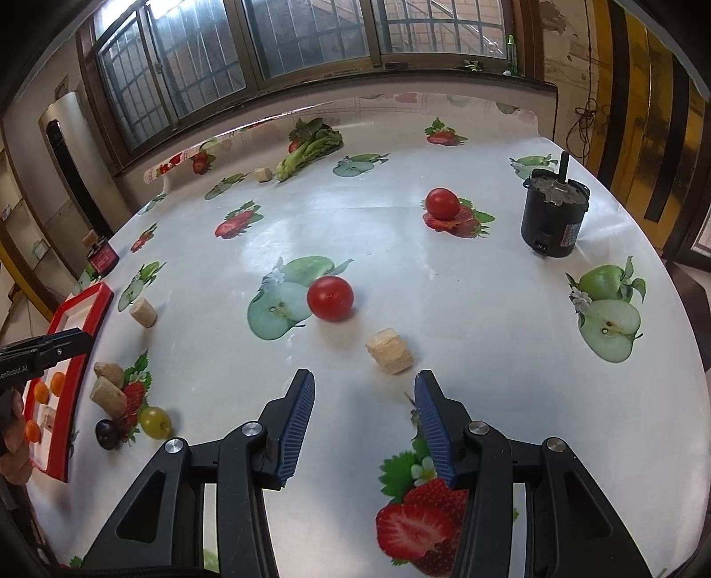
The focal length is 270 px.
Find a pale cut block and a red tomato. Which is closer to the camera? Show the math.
Pale cut block: at (386, 346), depth ≈ 15.0 cm
Red tomato: at (329, 295), depth ≈ 18.2 cm
Comparison: 15.0 < 18.2
Answer: pale cut block
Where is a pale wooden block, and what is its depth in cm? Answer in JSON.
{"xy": [141, 310], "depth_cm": 21.4}
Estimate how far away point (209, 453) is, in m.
0.067
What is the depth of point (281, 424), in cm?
8.1
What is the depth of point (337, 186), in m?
0.333
